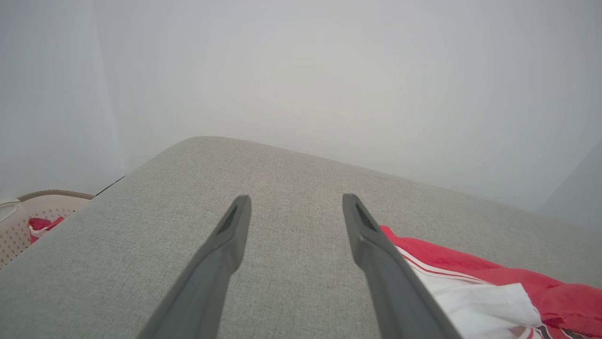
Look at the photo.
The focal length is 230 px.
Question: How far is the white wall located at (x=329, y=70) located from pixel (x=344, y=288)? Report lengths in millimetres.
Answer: 462

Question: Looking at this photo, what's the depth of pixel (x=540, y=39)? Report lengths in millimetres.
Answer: 446

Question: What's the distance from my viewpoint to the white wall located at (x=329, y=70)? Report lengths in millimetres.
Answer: 541

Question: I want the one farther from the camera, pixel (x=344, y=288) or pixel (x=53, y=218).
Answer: pixel (x=53, y=218)

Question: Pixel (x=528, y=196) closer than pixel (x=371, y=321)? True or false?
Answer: False.

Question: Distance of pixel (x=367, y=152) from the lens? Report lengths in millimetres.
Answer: 635

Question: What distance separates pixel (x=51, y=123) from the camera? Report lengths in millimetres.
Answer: 535

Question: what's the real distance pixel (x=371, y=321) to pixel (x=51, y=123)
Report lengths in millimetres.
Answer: 778

